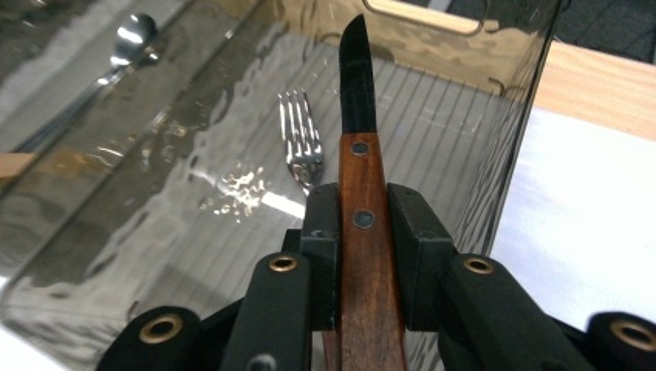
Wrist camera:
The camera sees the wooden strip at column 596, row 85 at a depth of 9 in.
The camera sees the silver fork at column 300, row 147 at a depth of 9 in.
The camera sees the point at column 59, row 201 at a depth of 7 in.
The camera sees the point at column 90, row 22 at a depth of 12 in.
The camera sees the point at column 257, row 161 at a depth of 9 in.
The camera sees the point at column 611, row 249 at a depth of 7 in.
